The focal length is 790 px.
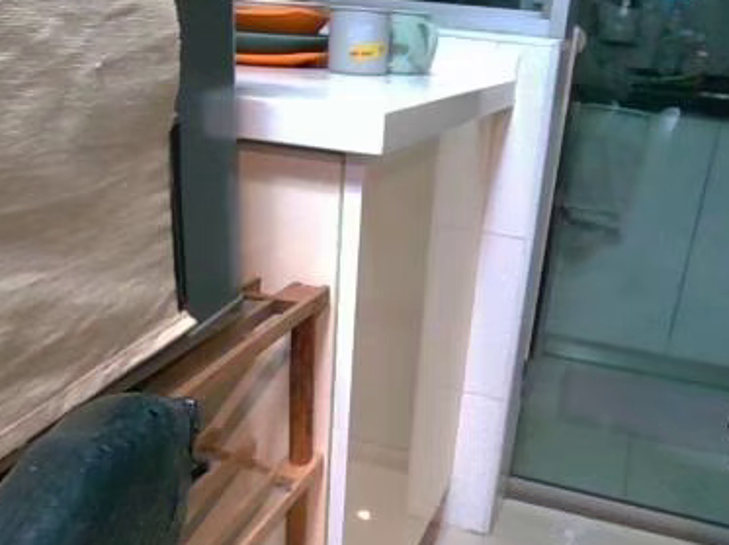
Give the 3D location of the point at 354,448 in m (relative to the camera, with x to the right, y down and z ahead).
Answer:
(-0.010, 0.183, 0.793)

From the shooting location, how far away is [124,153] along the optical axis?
0.441 metres

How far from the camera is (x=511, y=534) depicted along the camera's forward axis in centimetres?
125.4

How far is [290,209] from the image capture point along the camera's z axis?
71.0 centimetres

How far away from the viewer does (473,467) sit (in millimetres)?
1211

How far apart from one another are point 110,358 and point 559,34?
2.631ft

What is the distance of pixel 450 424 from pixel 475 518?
20.7cm

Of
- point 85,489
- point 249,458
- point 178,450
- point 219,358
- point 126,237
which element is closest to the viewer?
point 85,489

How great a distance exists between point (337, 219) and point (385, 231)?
0.073m

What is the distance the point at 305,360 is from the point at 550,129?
1.832 feet

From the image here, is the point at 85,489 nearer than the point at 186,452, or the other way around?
the point at 85,489

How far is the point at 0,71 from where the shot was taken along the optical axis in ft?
1.163

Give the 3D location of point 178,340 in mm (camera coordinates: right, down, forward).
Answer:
(-122, 46, 519)

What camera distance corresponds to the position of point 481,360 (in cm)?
116.1

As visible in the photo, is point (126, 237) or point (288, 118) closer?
point (126, 237)

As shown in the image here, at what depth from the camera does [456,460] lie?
1.214m

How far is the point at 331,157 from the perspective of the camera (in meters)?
0.686

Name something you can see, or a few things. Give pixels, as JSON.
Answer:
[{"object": "white worktop", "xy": [372, 104]}]
